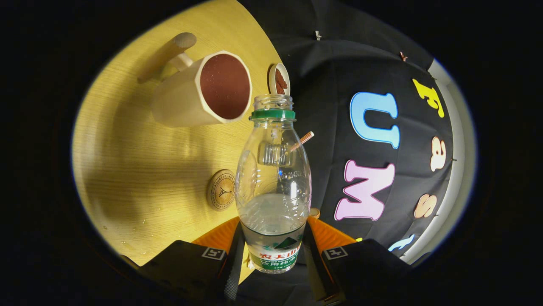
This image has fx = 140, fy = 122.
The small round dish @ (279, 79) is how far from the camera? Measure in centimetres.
49.3 centimetres
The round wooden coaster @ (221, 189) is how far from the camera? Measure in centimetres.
26.1 centimetres
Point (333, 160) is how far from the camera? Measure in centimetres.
60.0 centimetres
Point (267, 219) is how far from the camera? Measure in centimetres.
9.4 centimetres
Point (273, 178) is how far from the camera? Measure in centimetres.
9.2 centimetres
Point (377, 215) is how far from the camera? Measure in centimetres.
51.9 centimetres
